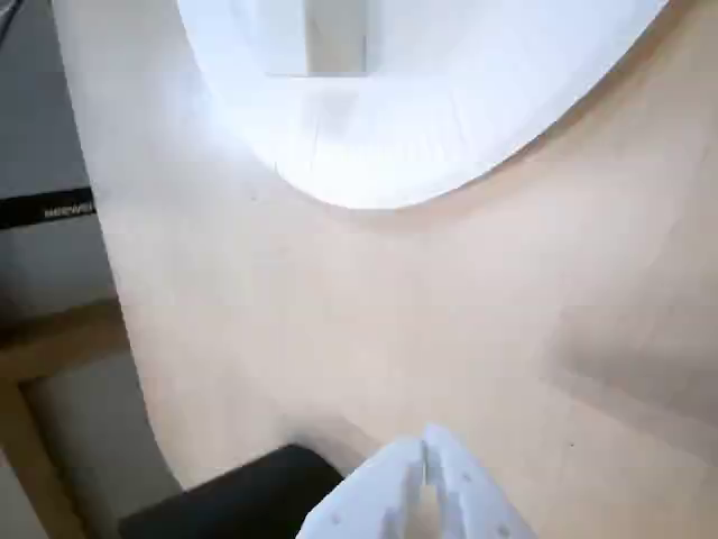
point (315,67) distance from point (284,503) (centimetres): 18.5
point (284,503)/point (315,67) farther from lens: point (284,503)
